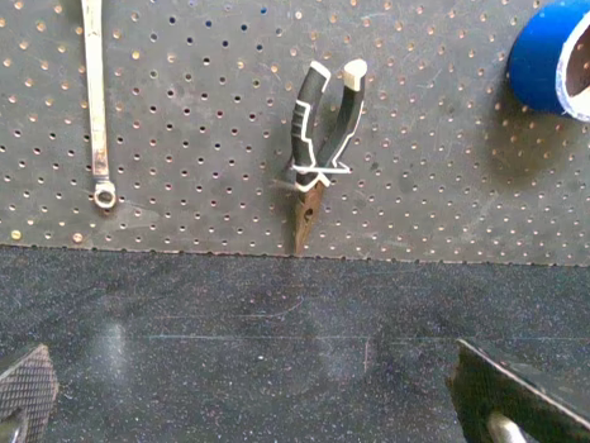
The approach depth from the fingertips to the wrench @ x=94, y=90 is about 9 inches.
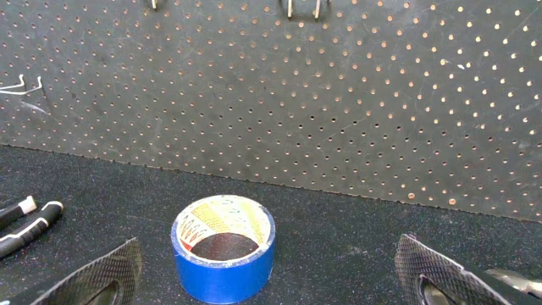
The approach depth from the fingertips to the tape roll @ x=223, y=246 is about 5 inches.
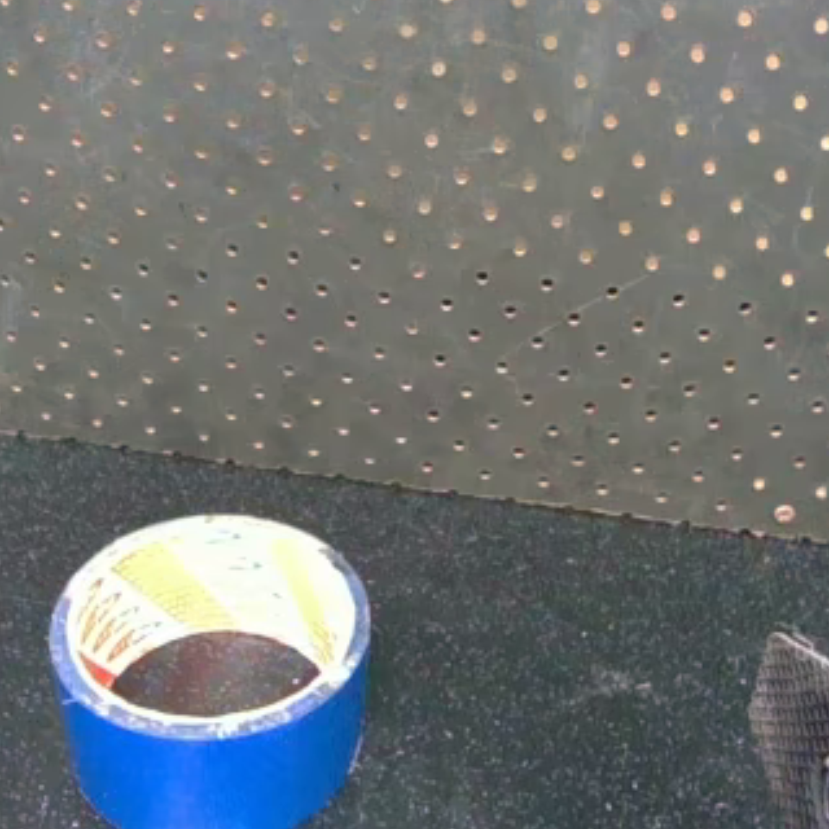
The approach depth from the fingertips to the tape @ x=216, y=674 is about 5 inches.
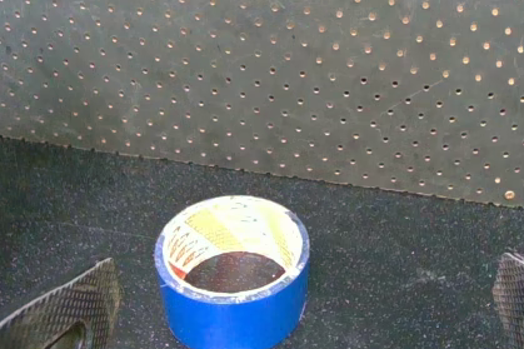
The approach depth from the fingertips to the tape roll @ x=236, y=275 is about 5 inches.
